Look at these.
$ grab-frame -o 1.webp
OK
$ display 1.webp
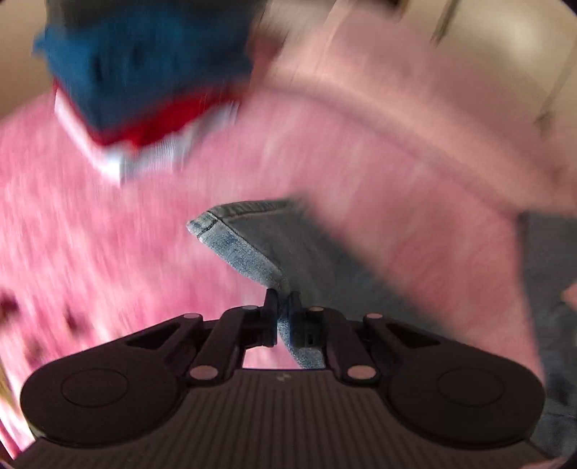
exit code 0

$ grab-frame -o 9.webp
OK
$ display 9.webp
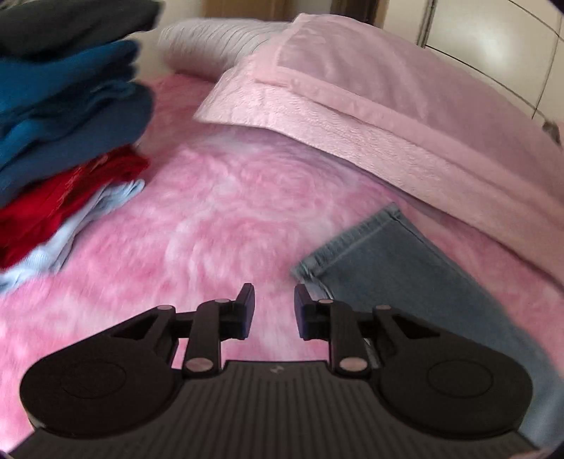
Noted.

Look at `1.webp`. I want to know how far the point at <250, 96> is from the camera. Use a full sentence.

The camera is separated from the point at <250, 96> by 44.2 centimetres.

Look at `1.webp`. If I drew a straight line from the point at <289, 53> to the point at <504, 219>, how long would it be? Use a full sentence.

The direct distance between the point at <289, 53> and the point at <504, 219> works out to 52.8 centimetres.

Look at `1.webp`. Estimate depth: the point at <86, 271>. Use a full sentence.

Measured from the camera, the point at <86, 271> is 20.1 centimetres away.

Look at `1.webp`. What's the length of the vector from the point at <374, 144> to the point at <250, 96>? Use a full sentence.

Measured in 3D, the distance from the point at <374, 144> to the point at <250, 96> is 23.7 centimetres.

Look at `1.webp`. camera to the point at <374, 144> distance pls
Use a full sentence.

The distance between the lens and the point at <374, 144> is 43.4 centimetres.

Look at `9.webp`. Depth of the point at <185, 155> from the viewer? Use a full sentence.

The estimated depth of the point at <185, 155> from the camera is 28.6 centimetres.

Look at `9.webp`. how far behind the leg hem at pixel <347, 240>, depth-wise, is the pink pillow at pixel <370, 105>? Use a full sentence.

The additional distance from the camera to the pink pillow at pixel <370, 105>, beyond the leg hem at pixel <347, 240>, is 4.3 centimetres.

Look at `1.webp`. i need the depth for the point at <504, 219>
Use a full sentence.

In camera coordinates, the point at <504, 219> has a depth of 40.7 centimetres.

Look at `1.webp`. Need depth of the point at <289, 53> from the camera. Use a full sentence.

The point at <289, 53> lies at roughly 42.2 centimetres from the camera.

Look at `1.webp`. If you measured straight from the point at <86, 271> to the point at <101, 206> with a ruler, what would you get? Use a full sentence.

The vector from the point at <86, 271> to the point at <101, 206> has a length of 8.0 centimetres.

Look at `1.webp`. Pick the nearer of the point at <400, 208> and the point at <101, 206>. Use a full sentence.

Measured from the camera, the closer of the point at <400, 208> and the point at <101, 206> is the point at <101, 206>.

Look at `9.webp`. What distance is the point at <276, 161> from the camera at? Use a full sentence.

The camera sees the point at <276, 161> at a depth of 30.5 centimetres.

